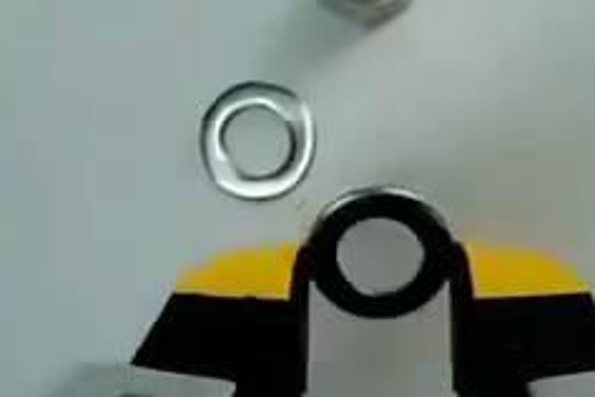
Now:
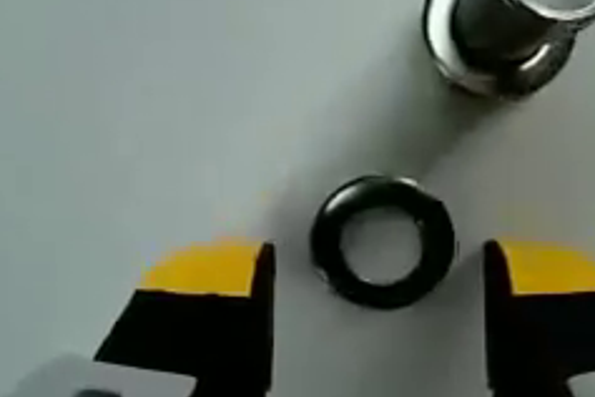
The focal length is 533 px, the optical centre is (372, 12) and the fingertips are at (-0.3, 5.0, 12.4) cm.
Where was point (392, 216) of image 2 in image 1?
[264, 117]
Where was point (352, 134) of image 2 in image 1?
[243, 45]
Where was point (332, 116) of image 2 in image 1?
[229, 29]
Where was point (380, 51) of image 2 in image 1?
out of view
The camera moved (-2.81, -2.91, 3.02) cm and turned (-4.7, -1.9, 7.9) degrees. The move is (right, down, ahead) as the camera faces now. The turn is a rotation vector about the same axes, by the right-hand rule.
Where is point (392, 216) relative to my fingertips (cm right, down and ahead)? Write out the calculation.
Match in image 1: (264, 117)
Lens distortion: small
Corrected for the turn = (264, 117) rotated by (4.7, 1.9, -7.9) degrees = (296, 84)
Disparity in y = 84 − 216 = -132 px
Pixels from centre = 84 − 12 = 72 px
Depth = (focal length × move down − pixels from centre × move ahead) ÷ disparity = (533 × (-2.91) − 72 × 3.02) ÷ (-132) = (-1551.03 − 217.44) ÷ (-132) = -1768.47 ÷ (-132) = 13.4 cm
Right of the camera ≈ 0.5 cm
Down from the camera ≈ 5.4 cm
From the fingertips = (right, down, depth) − fingertips = (0.5, 5.4, 13.4) − (-0.3, 5.0, 12.4) = (0.8, 0.4, 1.0) cm
Between the fingers? maybe
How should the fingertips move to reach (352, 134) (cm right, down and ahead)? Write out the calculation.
Match in image 1: (243, 45)
Lens distortion: small
Corrected for the turn = (243, 45) rotated by (4.7, 1.9, -7.9) degrees = (265, 17)
Disparity in y = 17 − 134 = -117 px
Pixels from centre = 17 − 12 = 5 px
Depth = (focal length × move down − pixels from centre × move ahead) ÷ disparity = (533 × (-2.91) − 5 × 3.02) ÷ (-117) = (-1551.03 − 15.1) ÷ (-117) = -1566.13 ÷ (-117) = 13.4 cm
Right of the camera = (x − centre x) × depth ÷ focal length = (352 − 372) × 13.4 ÷ 533 = -0.5 cm
Down from the camera = (y − centre y) × depth ÷ focal length = (134 − 12) × 13.4 ÷ 533 = 3.1 cm
From the fingertips = (right, down, depth) − fingertips = (-0.5, 3.1, 13.4) − (-0.3, 5.0, 12.4) = (-0.2, -1.9, 1.0) cm
Between the fingers? no
